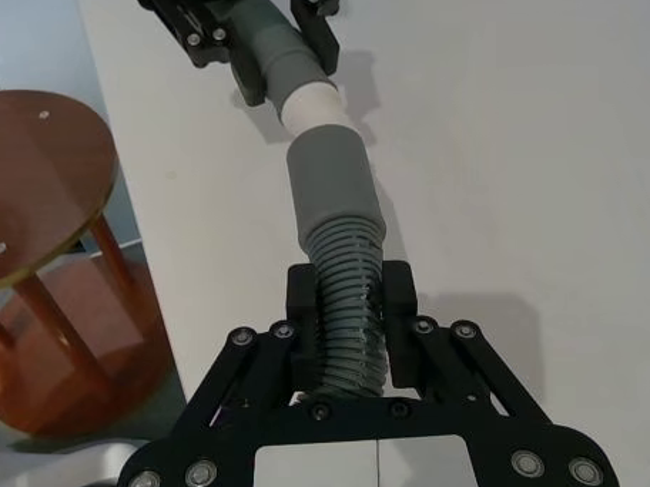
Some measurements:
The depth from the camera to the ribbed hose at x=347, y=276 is 17.1 centimetres.
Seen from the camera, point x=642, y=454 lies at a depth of 22.9 centimetres.
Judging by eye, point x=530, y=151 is 32.9 centimetres from the camera.
